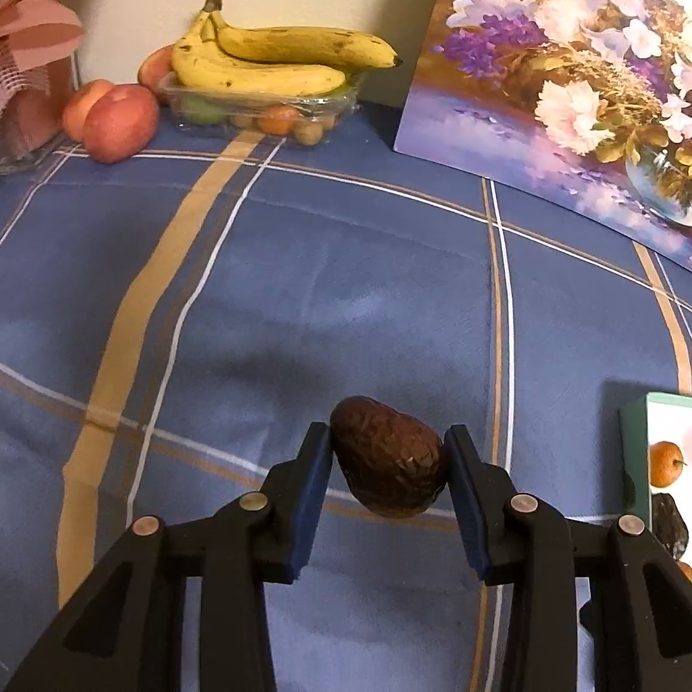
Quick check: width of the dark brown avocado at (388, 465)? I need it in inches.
1.5 in.
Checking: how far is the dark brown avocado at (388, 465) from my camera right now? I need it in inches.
3.8 in.
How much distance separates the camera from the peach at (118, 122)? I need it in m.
0.209 m.
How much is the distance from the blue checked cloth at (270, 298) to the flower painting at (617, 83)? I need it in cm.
34.6 cm.
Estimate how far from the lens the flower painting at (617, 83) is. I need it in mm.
221 mm.
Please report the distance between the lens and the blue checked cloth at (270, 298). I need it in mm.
209 mm.
